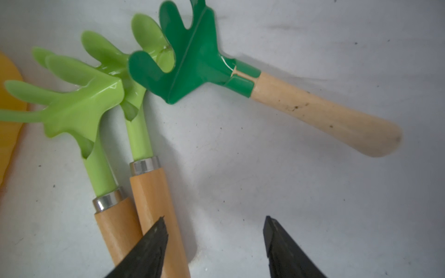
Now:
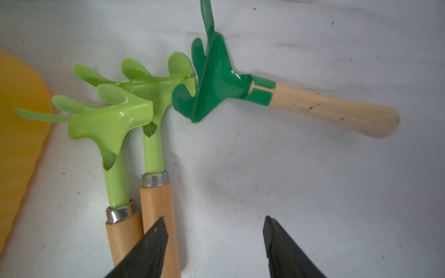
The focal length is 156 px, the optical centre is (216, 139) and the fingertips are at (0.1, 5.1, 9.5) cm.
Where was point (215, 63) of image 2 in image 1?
[201, 42]
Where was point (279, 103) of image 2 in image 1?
[261, 96]
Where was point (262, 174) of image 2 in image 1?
[247, 173]
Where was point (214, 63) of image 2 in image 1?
[200, 42]
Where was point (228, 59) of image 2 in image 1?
[215, 39]
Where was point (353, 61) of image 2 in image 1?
[357, 46]
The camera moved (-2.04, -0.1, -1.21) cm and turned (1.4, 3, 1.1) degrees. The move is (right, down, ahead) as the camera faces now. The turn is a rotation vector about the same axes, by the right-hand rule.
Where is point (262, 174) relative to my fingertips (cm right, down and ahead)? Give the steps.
Same point in image 1: (247, 173)
Lens distortion: small
With the camera's turn undone = (247, 173) rotated by (-1.4, -3, -1.1) degrees = (239, 176)
Shift in x = 239 − 262 = -23 px
Pixels from centre = 239 − 216 = 23 px
Depth = (focal length × move right − pixels from centre × move ahead) / shift = (156 × (-2.04) − 23 × (-1.21)) / (-23) = (-318.24 − (-27.83)) / (-23) = -290.41 / (-23) = 12.6 cm
Right of the camera ≈ 3.7 cm
Down from the camera ≈ 2.6 cm
Offset = (right, down, depth) − fingertips = (3.7, 2.6, 12.6) − (0.1, 5.1, 9.5) = (3.6, -2.5, 3.1) cm
Would the fingertips close on that exact spot? no
